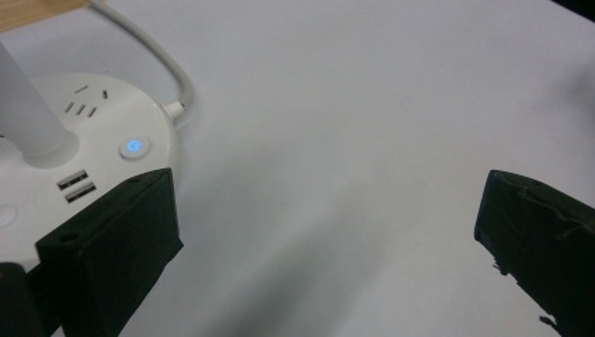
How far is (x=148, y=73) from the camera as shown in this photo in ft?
0.756

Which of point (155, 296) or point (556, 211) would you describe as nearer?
point (556, 211)

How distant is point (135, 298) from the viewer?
2.75 inches

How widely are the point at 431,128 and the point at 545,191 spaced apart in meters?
0.188

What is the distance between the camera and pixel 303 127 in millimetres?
227

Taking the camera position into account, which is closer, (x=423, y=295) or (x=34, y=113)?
(x=34, y=113)

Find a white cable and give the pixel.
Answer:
[159, 52]

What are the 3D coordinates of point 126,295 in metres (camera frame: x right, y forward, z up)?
(-0.038, 0.067, -0.028)

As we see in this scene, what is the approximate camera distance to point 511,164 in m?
0.242

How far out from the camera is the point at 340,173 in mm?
211

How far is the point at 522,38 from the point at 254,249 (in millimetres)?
384

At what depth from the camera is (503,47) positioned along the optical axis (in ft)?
1.086

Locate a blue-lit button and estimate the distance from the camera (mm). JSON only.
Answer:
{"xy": [134, 146], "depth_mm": 163}

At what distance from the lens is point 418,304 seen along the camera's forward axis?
17.4cm

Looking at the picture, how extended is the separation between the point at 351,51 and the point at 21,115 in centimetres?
24.5

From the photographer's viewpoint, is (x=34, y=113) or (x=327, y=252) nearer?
(x=34, y=113)

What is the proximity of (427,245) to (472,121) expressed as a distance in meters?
0.131

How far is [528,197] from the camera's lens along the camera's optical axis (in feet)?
0.235

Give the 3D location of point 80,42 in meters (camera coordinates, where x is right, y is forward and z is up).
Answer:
(-0.169, 0.236, 0.098)
